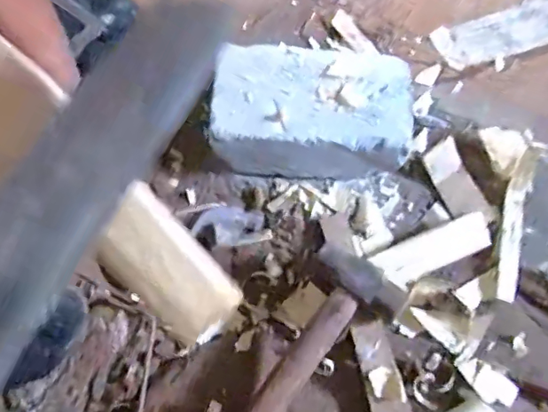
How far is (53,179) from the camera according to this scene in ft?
0.47

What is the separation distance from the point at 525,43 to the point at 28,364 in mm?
643

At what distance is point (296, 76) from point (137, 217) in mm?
381

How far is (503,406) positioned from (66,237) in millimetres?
439

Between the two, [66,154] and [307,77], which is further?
[307,77]

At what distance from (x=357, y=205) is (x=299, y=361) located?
183 mm

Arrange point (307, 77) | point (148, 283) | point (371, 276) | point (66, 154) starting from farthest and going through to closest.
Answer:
point (307, 77)
point (371, 276)
point (148, 283)
point (66, 154)

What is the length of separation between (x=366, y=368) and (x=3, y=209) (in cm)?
39.5

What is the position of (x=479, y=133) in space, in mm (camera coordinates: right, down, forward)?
(230, -81, 556)

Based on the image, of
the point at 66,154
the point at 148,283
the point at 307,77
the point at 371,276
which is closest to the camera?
the point at 66,154

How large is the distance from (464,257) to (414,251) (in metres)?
0.05

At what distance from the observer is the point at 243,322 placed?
526 mm

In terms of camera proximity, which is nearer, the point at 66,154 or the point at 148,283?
the point at 66,154

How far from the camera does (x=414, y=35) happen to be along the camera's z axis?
618 mm

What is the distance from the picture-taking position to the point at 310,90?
1.672 feet

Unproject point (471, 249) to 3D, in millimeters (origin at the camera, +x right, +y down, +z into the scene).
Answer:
(206, 45, 519)

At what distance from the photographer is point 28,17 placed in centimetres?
17.1

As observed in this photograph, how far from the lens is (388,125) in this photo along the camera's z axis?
49.9 centimetres

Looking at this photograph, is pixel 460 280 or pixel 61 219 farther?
pixel 460 280

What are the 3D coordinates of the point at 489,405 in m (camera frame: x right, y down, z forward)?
(0.195, 0.181, 0.451)

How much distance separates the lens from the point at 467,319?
0.49 meters

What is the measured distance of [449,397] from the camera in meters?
0.46

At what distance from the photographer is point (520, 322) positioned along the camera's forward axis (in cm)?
49.3
